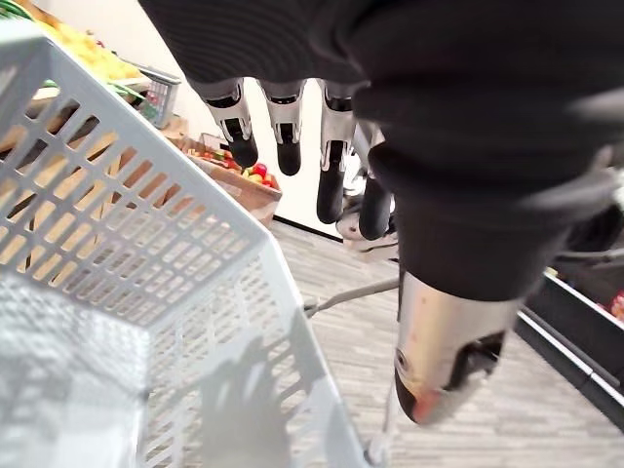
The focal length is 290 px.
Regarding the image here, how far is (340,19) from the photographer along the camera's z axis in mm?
63

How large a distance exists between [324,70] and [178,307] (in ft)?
0.908

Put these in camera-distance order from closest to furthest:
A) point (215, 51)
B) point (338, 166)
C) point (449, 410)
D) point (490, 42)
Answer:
point (490, 42) < point (215, 51) < point (449, 410) < point (338, 166)

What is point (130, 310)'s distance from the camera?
0.326m

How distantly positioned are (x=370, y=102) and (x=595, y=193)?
2.03 inches

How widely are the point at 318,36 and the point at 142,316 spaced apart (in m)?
0.318

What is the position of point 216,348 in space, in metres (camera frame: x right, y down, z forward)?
(-0.101, 0.103, 0.286)

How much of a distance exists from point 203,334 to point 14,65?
25.1 cm

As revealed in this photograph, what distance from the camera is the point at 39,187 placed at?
0.190 metres

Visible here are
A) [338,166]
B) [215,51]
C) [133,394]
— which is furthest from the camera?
[133,394]

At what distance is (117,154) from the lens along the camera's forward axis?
0.241 meters

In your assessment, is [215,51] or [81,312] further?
[81,312]

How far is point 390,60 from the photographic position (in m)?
0.060

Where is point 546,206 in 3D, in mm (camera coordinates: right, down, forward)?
(47, -8, 62)

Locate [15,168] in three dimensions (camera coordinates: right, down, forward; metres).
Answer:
(-0.183, -0.044, 0.174)

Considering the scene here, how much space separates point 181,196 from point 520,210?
27.9 centimetres

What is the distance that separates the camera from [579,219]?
0.065 m

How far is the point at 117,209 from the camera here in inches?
8.96

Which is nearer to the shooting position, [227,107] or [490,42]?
[490,42]

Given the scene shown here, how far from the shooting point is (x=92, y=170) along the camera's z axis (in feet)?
0.774

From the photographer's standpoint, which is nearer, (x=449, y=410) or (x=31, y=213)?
(x=449, y=410)

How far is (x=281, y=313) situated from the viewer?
26.7cm

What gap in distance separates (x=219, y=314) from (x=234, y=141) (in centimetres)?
20.7
